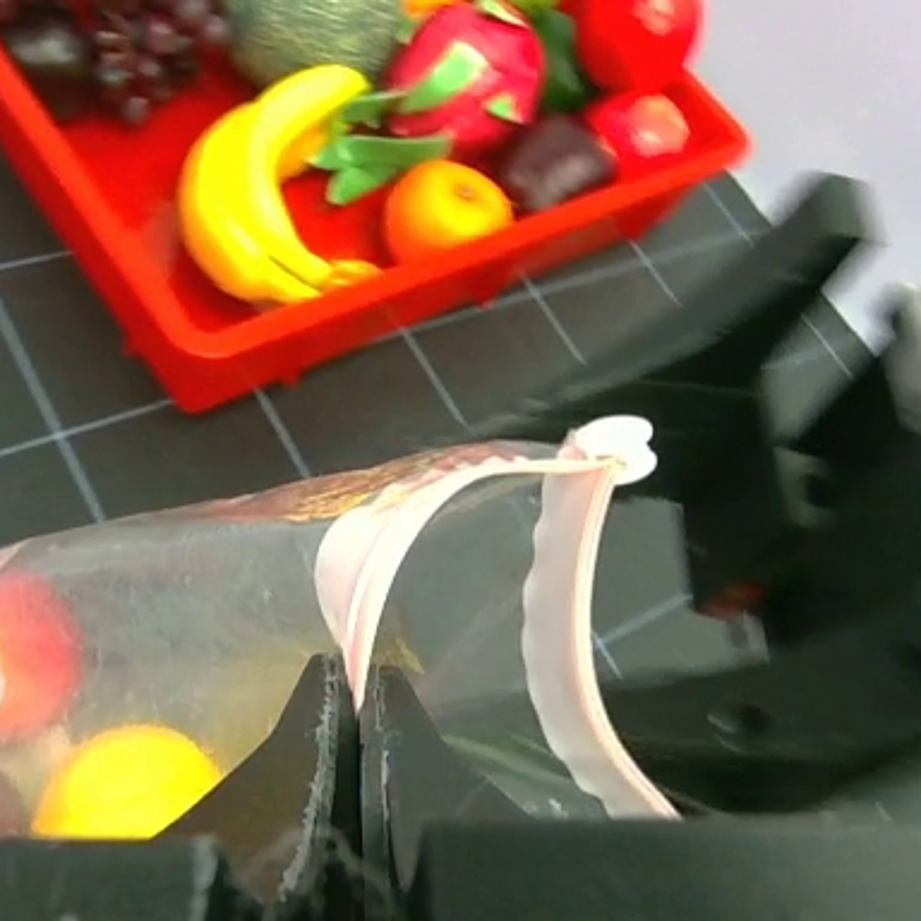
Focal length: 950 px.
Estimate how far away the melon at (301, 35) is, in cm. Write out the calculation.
Actual size: about 9.9 cm
Endpoints: (233, 35), (401, 35)
Apparent size = 401 - 233 = 168 px
Depth = focal length * actual size / apparent size = 950 * 9.9 / 168 = 56.0 cm
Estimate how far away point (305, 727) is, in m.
0.110
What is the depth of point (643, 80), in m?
0.598
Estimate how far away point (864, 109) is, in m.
0.684
